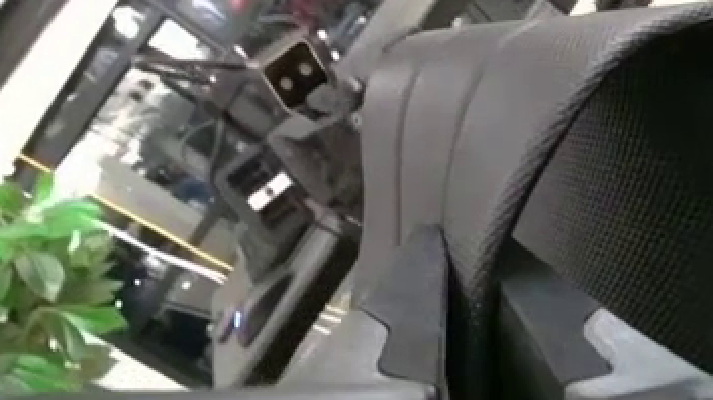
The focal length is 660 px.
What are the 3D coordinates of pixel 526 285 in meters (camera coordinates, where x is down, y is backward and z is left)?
(0.011, -0.082, -0.021)

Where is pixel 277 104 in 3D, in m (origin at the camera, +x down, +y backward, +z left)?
(-0.075, -0.508, 0.060)

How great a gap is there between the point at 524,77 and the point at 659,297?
6.1cm

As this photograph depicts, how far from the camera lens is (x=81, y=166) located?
3462 mm

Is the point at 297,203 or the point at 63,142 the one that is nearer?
the point at 297,203

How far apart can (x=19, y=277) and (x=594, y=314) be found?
1.512 ft

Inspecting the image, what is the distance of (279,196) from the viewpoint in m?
0.457

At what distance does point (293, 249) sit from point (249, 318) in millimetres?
141

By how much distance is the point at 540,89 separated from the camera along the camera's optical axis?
8.6 centimetres

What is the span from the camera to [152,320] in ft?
11.858

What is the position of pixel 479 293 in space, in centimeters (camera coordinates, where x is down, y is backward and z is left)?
(1.2, -8.6, -1.6)

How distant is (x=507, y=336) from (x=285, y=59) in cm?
44.3

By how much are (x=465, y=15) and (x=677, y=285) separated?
3.374 feet

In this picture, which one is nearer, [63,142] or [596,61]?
[596,61]

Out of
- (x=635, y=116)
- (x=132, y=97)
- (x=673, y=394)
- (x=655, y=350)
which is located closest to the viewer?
(x=673, y=394)

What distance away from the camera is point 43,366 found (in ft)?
1.519

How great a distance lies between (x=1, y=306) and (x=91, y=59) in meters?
3.271

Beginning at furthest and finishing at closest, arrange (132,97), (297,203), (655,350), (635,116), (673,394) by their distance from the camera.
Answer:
(132,97), (297,203), (635,116), (655,350), (673,394)

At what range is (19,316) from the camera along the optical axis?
0.460m

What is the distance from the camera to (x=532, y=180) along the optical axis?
0.081 m

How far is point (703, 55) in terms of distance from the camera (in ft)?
0.354

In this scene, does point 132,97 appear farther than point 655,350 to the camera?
Yes

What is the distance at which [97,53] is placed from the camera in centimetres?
342.2
